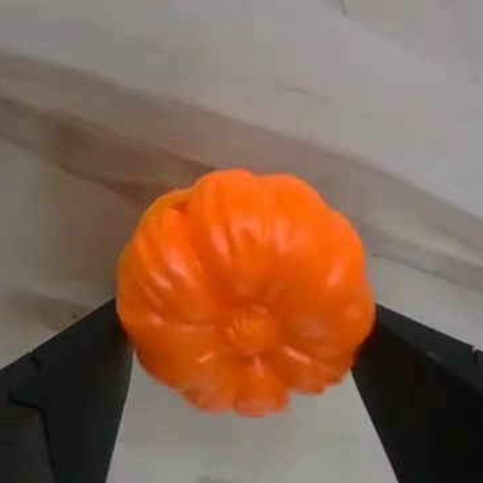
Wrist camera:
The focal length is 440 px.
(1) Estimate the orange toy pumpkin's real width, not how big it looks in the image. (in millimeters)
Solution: 49 mm
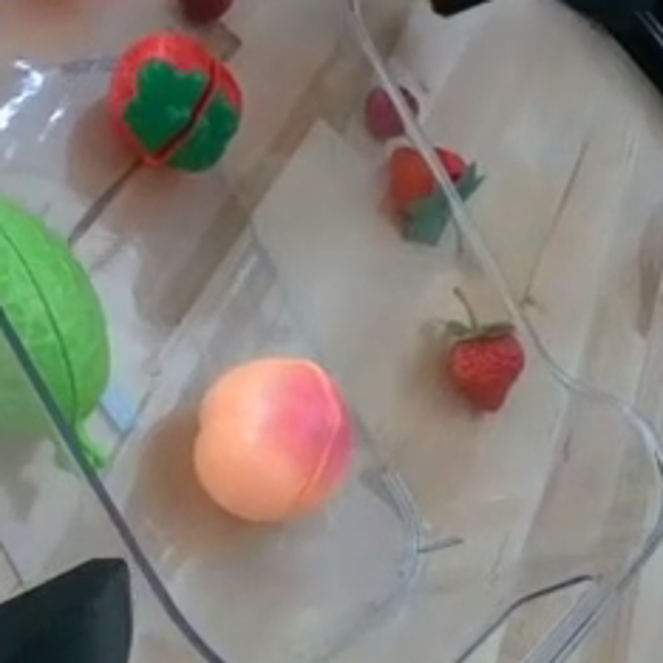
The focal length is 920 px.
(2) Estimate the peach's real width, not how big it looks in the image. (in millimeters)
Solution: 52 mm
